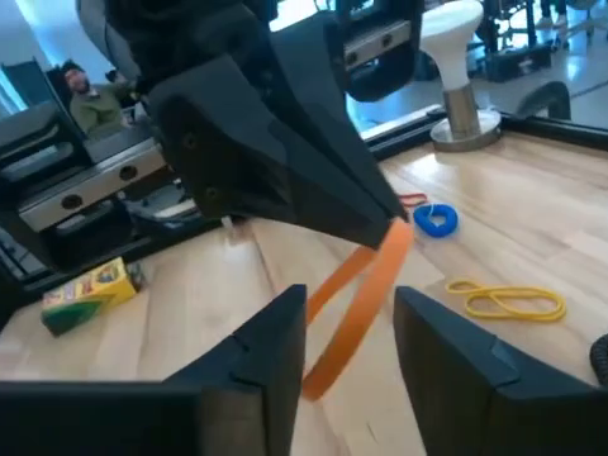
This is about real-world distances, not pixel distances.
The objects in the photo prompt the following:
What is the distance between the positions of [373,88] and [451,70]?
0.395 m

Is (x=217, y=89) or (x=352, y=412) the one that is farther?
(x=352, y=412)

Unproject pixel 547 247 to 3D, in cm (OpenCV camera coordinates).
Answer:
(20.2, 1.6, 32.8)

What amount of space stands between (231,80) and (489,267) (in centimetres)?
27.7

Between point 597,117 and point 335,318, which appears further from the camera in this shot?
point 597,117

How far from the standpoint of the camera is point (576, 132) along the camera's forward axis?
463 mm

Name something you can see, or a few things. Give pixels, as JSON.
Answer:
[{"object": "orange rubber band", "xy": [355, 308]}, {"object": "yellow band", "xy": [507, 300]}]

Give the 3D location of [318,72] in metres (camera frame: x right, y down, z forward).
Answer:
(0.005, -0.053, 0.139)

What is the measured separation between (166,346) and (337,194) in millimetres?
319

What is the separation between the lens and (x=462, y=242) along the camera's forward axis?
0.372m

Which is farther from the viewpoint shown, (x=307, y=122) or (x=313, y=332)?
(x=313, y=332)

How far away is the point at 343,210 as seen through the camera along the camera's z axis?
118mm

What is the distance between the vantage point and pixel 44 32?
254.1cm

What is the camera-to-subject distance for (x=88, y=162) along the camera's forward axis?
0.143 meters

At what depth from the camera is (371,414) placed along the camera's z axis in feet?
0.811

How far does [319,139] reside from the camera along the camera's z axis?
128 millimetres

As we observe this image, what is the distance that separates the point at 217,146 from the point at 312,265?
0.300m

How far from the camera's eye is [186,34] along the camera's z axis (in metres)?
0.142
